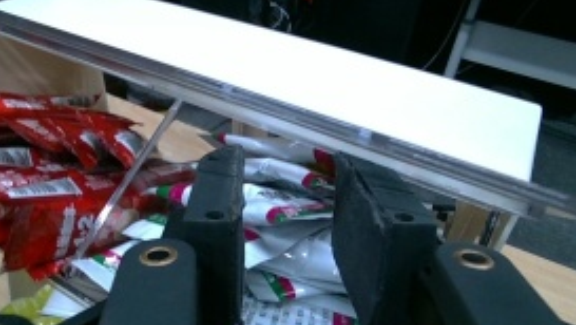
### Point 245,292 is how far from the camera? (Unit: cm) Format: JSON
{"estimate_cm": 17.3}

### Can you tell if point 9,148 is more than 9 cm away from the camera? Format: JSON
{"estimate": true}

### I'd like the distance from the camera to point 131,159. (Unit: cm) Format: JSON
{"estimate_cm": 18.0}

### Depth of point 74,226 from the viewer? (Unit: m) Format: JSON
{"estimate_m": 0.168}

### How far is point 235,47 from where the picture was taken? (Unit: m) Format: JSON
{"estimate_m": 0.210}

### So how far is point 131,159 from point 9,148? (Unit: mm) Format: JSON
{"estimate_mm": 65}

